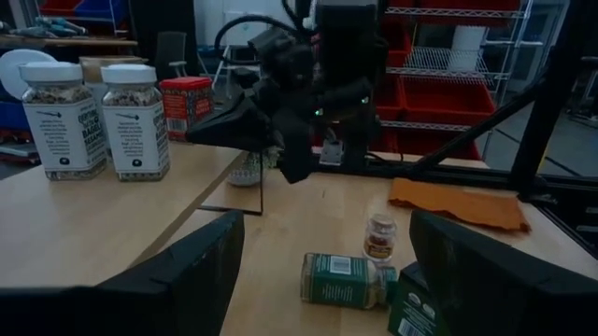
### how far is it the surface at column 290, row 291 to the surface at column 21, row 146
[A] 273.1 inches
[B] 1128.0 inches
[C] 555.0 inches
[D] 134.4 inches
[D] 134.4 inches

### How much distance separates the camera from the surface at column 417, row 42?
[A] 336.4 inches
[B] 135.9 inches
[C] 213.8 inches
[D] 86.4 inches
[D] 86.4 inches

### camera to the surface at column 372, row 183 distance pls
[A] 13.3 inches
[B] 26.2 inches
[B] 26.2 inches

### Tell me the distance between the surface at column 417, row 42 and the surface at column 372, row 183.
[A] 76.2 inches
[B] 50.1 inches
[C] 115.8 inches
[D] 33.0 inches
[A] 76.2 inches

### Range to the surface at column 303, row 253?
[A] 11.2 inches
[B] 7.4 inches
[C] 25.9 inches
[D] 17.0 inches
[D] 17.0 inches

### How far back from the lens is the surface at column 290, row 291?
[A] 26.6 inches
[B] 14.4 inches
[B] 14.4 inches

